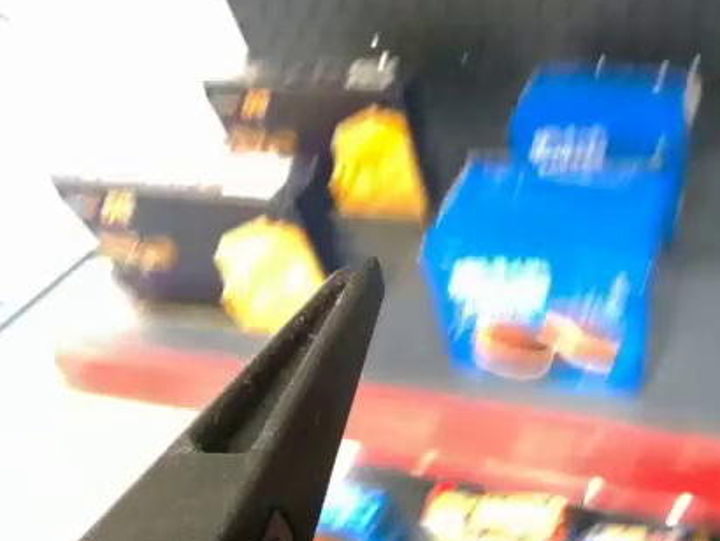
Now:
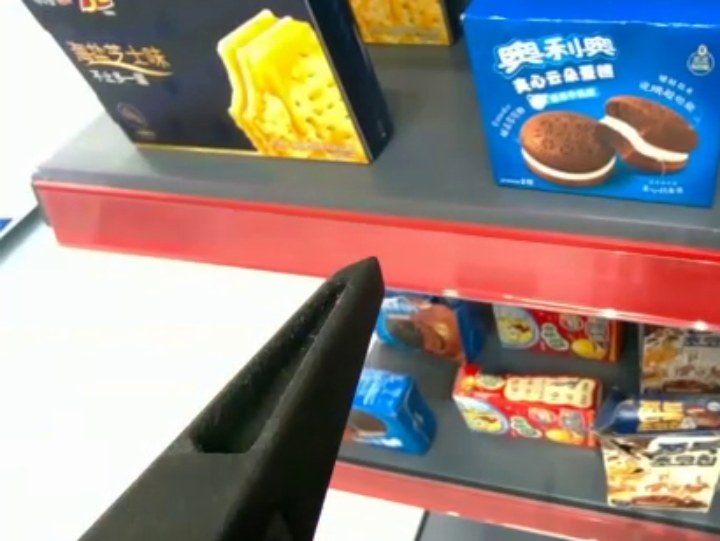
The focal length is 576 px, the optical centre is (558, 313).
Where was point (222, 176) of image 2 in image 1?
[213, 342]
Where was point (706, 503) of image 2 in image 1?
out of view
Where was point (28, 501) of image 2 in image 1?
out of view
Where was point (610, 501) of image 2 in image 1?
out of view
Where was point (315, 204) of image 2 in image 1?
hidden
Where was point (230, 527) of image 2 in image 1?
on the gripper
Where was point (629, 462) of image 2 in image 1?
out of view
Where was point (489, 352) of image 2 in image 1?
hidden
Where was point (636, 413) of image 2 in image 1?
out of view
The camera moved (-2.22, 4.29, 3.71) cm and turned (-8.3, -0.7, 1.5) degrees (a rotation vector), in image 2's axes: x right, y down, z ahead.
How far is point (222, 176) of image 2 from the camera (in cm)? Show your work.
Same point in image 1: (213, 342)
Lens distortion: small
Without the rotation = (213, 342) rotated by (8.3, 0.7, -1.5) degrees = (222, 267)
Parallax in y = 267 - 176 = 91 px
Pixels from centre = 267 - 313 = -46 px
Depth = (focal length * move down - pixels from centre * move ahead) / parallax = (576 * 4.29 - (-46) * 3.71) / 91 = (2471.04 - (-170.66)) / 91 = 2641.7 / 91 = 29.0 cm
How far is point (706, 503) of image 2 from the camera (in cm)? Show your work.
Same point in image 1: out of view, so can't triangulate
Depth by eye ~ 55.2 cm
